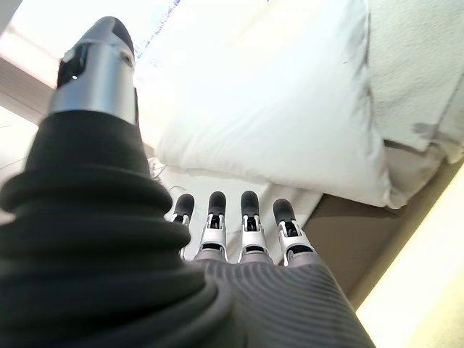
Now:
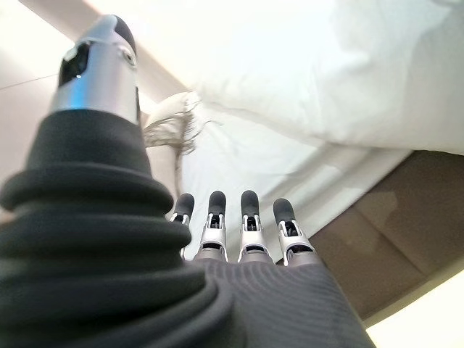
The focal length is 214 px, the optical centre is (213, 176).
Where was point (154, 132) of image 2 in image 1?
hidden
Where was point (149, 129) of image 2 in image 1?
hidden
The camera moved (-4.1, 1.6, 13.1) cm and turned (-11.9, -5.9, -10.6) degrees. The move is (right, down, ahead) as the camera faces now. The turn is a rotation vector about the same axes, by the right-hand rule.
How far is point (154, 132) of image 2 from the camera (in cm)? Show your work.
Match in image 1: hidden, so can't triangulate
Estimated depth ≈ 107.3 cm
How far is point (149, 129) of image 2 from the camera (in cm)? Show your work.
Match in image 1: hidden, so can't triangulate
Estimated depth ≈ 112.3 cm
